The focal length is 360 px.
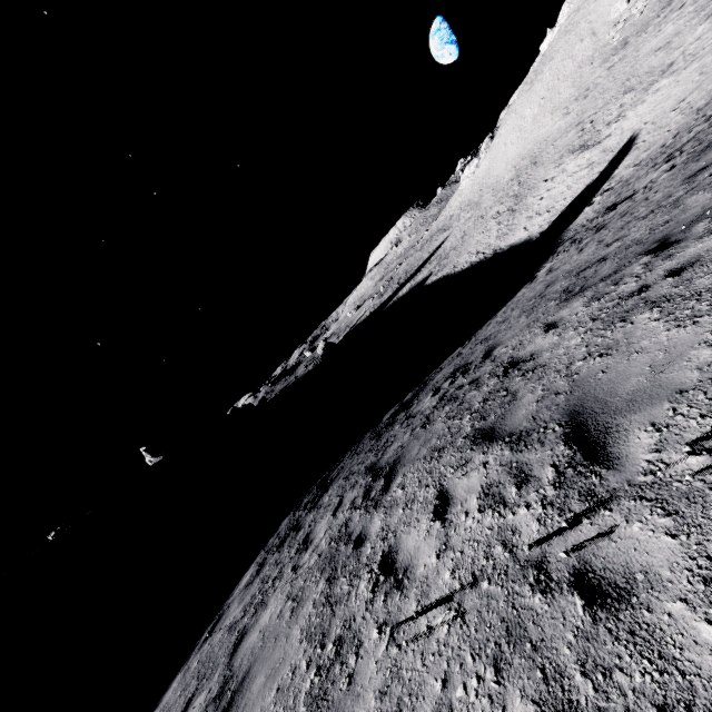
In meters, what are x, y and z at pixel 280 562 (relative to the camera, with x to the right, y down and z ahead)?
(-1.74, 4.78, 8.25)

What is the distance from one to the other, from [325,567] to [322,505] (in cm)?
341

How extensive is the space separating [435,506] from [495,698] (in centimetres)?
234

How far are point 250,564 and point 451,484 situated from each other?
8373mm

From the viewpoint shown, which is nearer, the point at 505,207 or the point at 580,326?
the point at 580,326

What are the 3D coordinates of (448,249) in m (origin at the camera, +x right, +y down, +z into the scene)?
(16.31, -18.65, 62.50)

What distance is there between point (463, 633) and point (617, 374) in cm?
287

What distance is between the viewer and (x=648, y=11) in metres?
40.2

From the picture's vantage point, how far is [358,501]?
7164mm

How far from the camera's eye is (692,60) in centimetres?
2322

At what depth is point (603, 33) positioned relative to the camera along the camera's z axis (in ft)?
156

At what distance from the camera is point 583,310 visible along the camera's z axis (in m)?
5.93

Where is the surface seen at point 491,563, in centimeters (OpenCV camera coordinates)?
(117, 180, 309)

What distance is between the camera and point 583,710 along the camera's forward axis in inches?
72.4

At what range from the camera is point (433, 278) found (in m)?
54.2

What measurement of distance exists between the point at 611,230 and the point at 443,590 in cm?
1131

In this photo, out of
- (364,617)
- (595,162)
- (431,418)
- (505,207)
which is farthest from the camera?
(505,207)

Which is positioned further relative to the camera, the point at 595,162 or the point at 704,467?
the point at 595,162

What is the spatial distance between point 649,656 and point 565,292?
7.81m

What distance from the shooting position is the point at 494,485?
12.7 ft

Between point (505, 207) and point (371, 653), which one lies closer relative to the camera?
point (371, 653)

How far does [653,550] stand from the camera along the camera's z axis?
6.94 ft

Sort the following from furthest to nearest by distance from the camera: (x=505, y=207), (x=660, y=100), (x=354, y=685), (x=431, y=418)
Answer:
(x=505, y=207)
(x=660, y=100)
(x=431, y=418)
(x=354, y=685)
